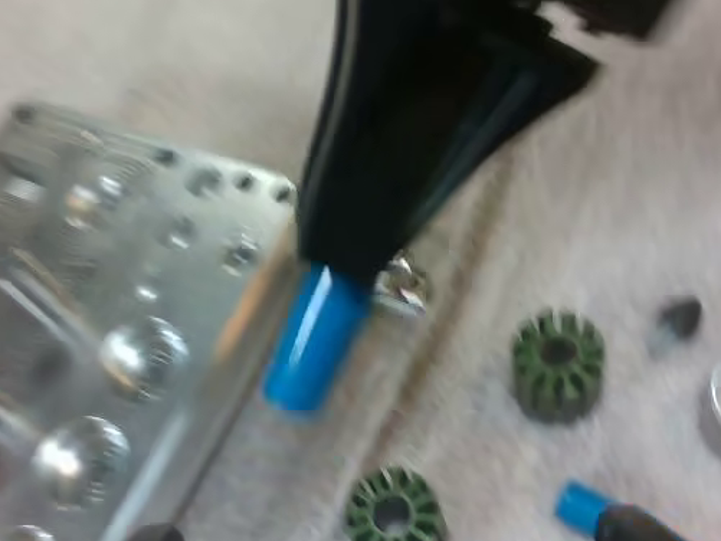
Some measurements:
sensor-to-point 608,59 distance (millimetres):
477
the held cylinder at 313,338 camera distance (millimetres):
197
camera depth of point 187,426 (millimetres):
366
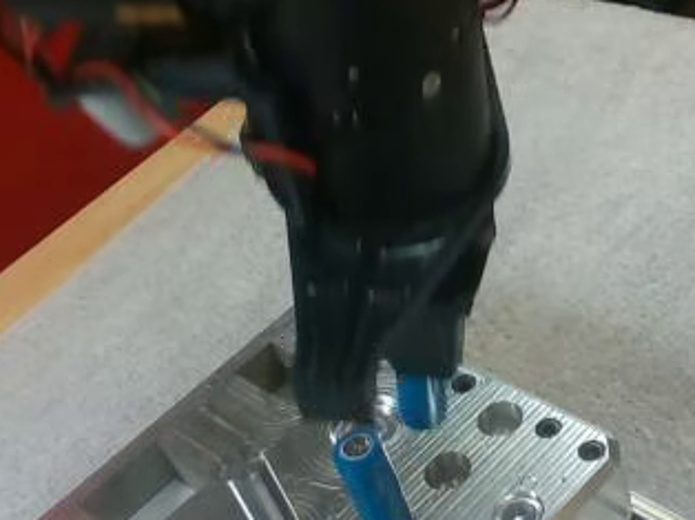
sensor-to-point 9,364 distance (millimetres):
695
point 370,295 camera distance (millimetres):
353
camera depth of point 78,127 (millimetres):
1128
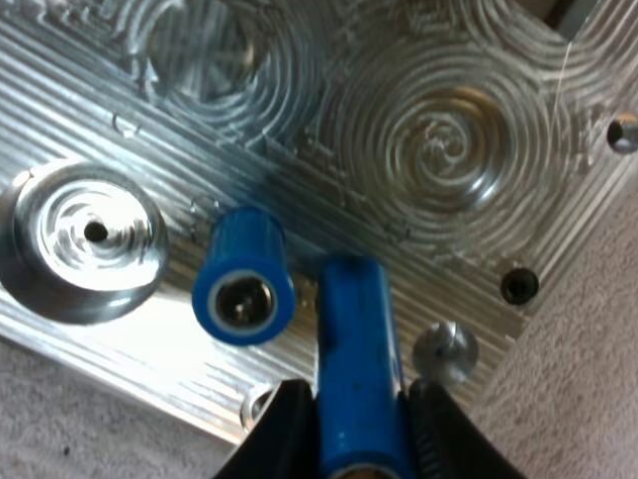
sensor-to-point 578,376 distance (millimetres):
234
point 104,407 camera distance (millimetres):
213
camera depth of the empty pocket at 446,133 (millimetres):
152
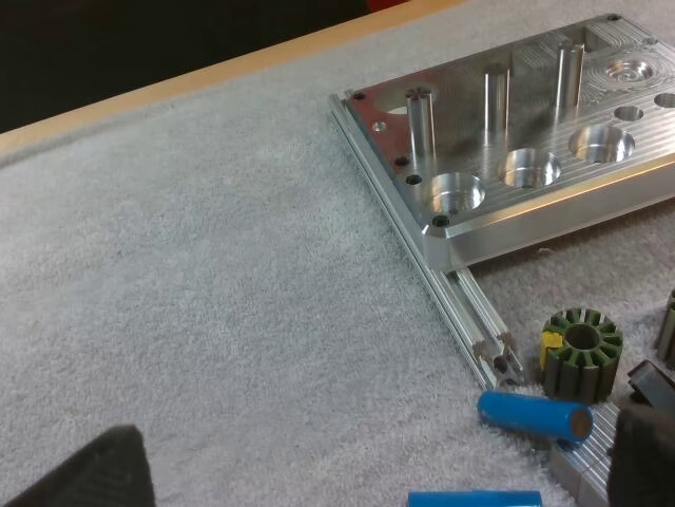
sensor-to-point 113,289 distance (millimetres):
456
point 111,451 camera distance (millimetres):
82
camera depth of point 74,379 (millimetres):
404
